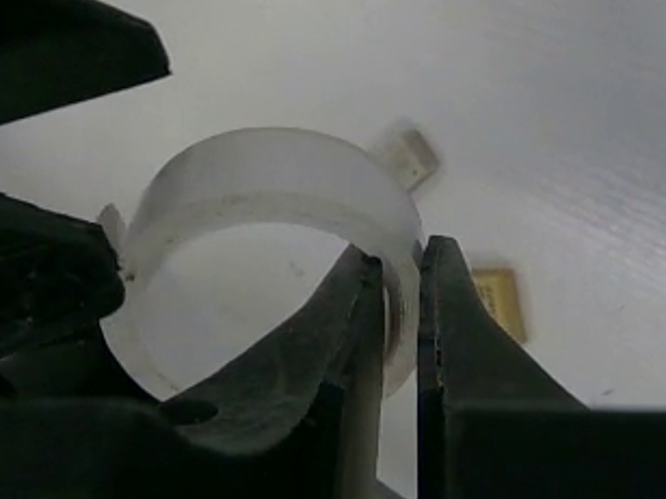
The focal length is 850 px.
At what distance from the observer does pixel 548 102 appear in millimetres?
305

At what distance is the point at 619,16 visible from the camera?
277mm

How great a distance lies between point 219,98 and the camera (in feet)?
1.403

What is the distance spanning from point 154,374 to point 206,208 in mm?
32

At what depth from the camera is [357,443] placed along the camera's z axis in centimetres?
10.0

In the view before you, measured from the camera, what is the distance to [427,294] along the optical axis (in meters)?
0.115

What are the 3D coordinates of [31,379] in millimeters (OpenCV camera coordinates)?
(-167, 71, 509)

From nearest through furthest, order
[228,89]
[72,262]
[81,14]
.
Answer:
[72,262], [81,14], [228,89]

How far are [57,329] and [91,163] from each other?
1.347ft

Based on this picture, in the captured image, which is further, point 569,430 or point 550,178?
point 550,178

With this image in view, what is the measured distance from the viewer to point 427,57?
336mm

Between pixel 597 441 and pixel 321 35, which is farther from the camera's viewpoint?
pixel 321 35

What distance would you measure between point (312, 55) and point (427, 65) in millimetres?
63

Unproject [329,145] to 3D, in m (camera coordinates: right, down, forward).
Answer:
(0.000, -0.017, 0.137)

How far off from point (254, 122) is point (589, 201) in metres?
0.177

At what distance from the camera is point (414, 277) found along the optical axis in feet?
0.443

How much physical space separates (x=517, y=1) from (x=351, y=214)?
7.96 inches

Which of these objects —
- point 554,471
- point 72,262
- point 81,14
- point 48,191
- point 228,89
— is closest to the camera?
point 554,471

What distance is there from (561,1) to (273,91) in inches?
6.15

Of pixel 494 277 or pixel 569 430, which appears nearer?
pixel 569 430

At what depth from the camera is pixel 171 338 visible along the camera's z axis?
0.479 feet

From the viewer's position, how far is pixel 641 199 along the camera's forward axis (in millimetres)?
292

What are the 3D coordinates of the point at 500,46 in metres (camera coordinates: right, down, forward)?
(0.063, -0.077, 0.312)
